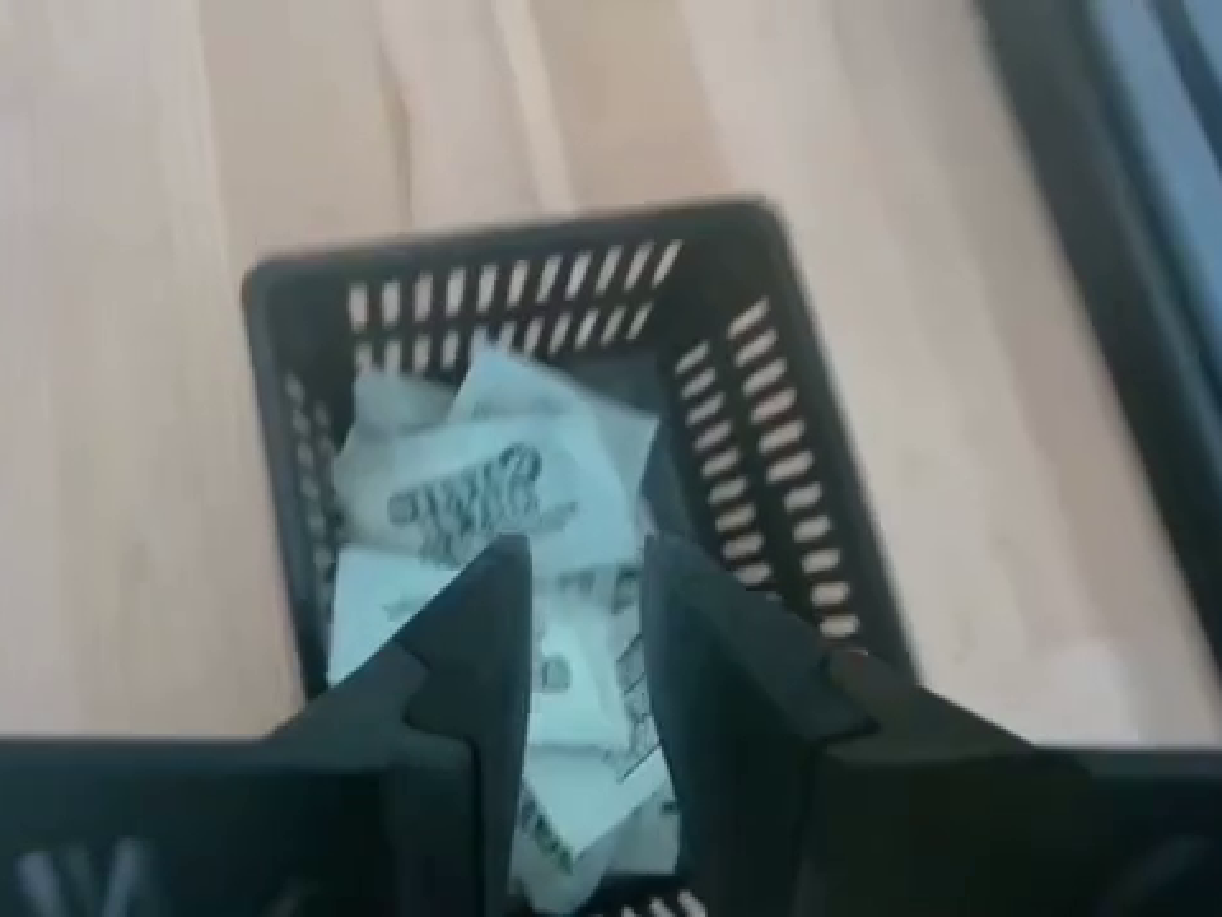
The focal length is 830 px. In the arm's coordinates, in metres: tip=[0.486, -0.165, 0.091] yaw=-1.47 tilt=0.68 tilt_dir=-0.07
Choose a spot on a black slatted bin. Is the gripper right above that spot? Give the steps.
Black slatted bin: pixel (645, 296)
Going straight down, the gripper lands at: (488, 655)
Error right in the image: about 0.033 m
Error up in the image: about 0.081 m
Image right, in the arm's axes = (cos(yaw), sin(yaw)) = (cos(-1.47), sin(-1.47)) = (0.101, -0.995)
Image up, in the arm's axes = (-sin(yaw), cos(yaw)) = (0.995, 0.101)
Move = error right * image right + error up * image up = 0.033 * (0.101, -0.995) + 0.081 * (0.995, 0.101) = (0.084, -0.025) m
Target = tip + move = (0.486, -0.165) + (0.084, -0.025) = (0.570, -0.190) m
Distance to move = sqrt(0.084^2 + (-0.025)^2) = 0.088 m
Lined up (within 0.02 m)? 0.088 >= 0.02, so no
